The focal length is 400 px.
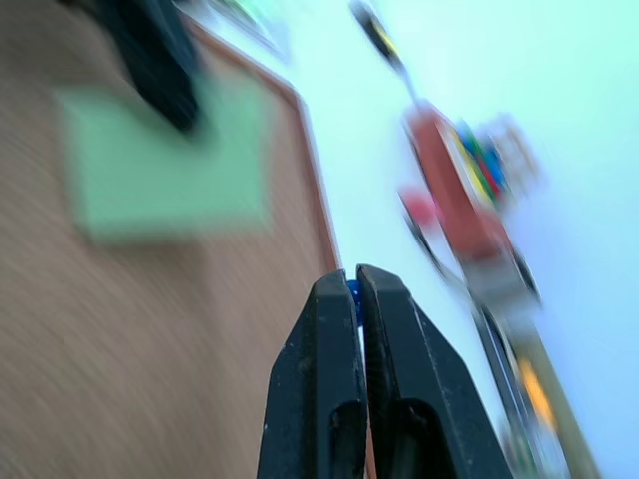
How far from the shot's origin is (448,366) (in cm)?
6.5

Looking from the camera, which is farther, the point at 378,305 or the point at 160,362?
the point at 160,362

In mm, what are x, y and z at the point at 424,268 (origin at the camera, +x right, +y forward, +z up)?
(129, 448, -33)

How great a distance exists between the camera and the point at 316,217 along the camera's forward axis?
304mm

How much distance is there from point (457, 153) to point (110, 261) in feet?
1.651

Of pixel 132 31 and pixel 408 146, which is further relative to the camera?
pixel 408 146

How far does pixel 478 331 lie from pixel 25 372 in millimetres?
472

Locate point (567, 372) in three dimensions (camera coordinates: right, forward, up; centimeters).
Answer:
(34.7, 52.4, -18.0)

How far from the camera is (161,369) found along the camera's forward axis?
164mm

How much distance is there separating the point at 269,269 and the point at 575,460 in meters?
0.487

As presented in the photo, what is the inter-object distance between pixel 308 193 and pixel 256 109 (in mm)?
157

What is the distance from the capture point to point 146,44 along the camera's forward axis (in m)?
0.144

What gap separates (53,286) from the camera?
5.82 inches

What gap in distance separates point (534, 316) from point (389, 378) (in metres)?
0.599

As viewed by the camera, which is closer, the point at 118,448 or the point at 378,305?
the point at 378,305

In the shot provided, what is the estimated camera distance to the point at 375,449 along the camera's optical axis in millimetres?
68

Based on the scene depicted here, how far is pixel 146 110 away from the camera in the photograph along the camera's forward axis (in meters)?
0.157

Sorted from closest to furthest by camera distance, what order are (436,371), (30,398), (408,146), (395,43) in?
(436,371) < (30,398) < (408,146) < (395,43)

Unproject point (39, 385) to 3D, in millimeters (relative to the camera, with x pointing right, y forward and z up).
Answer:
(-92, 131, -49)

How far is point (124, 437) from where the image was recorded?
0.468ft

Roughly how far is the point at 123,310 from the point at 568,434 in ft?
1.818

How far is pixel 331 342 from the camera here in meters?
0.068

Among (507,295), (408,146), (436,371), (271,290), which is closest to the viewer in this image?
(436,371)
